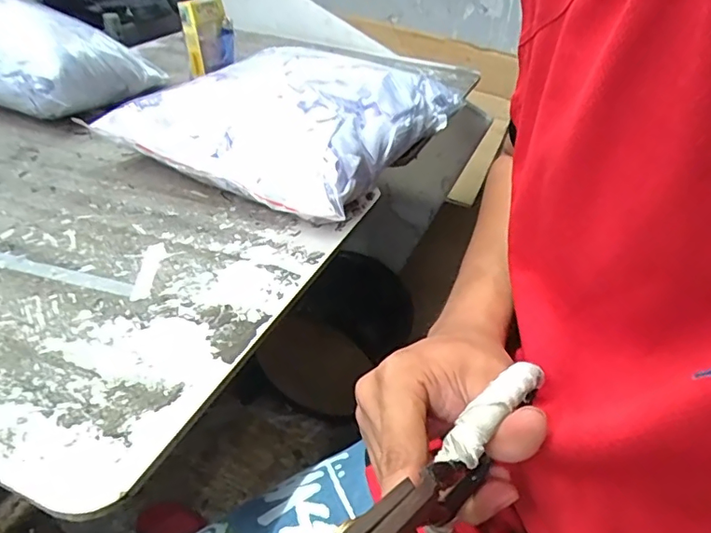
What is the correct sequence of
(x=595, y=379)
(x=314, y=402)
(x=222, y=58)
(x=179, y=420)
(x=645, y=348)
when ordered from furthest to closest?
(x=314, y=402), (x=222, y=58), (x=179, y=420), (x=595, y=379), (x=645, y=348)

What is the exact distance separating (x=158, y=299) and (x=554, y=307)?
280 millimetres

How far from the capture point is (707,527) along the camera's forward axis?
0.231m

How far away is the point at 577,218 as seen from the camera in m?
0.268

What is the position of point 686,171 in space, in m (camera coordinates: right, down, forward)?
(0.133, -0.038, 0.214)

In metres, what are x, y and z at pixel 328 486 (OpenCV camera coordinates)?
(-0.021, 0.175, 0.421)

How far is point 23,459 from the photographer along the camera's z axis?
0.957 ft

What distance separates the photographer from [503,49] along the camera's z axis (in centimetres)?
112.6

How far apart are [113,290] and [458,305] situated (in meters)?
0.259

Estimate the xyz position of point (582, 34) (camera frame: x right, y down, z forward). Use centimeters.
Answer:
(10.8, -11.0, 25.3)

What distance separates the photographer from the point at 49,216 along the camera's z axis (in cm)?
48.3

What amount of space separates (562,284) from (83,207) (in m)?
0.425

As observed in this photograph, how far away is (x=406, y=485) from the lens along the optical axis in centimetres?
18.6

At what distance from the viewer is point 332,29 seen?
970mm

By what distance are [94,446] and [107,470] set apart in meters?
0.019

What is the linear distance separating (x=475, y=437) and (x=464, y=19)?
111.9 cm

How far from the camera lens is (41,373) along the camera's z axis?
340 mm

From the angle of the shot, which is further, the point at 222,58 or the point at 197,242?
the point at 222,58

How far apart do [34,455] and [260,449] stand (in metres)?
0.936

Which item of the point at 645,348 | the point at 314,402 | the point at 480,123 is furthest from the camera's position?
the point at 314,402

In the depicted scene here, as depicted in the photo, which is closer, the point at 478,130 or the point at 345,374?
the point at 478,130

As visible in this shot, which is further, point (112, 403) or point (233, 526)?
point (233, 526)

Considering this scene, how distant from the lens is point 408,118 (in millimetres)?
593
